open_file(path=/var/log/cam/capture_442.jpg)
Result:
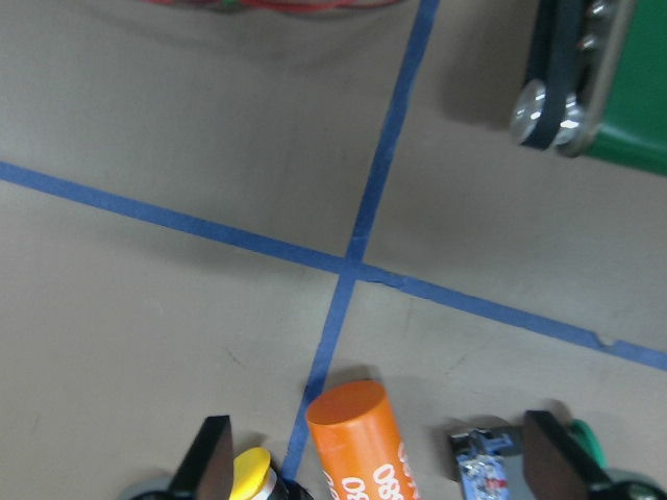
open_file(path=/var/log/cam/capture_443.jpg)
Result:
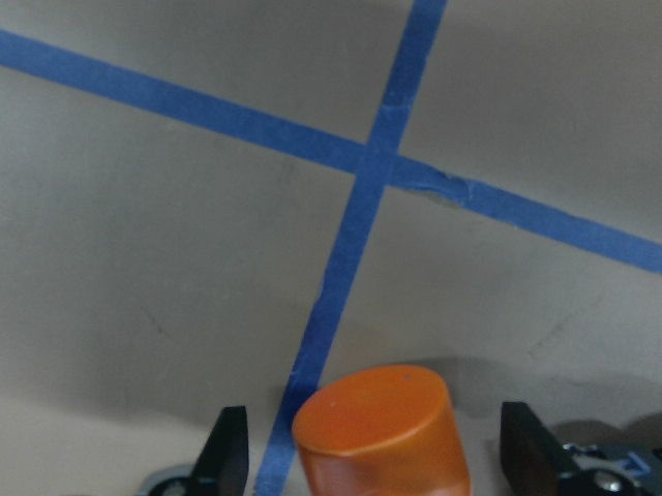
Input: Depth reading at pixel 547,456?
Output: Looks like 12 cm.
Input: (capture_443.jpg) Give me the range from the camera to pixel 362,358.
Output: Roughly 16 cm.
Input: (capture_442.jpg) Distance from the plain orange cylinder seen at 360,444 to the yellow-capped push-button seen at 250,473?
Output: My estimate is 7 cm.
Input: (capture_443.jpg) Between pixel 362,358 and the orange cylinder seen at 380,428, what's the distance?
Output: Around 3 cm, point to point.
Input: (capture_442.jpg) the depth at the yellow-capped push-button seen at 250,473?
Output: Its depth is about 27 cm.
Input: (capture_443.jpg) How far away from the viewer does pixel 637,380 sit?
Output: Approximately 17 cm.
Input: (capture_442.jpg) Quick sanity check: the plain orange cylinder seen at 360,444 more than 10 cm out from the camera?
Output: Yes
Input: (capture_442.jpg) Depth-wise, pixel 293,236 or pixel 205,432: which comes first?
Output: pixel 205,432
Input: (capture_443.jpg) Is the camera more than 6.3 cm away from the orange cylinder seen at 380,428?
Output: Yes
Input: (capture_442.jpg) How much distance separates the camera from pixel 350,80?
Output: Its depth is about 25 cm.
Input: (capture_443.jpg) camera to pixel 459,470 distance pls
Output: Close to 15 cm.
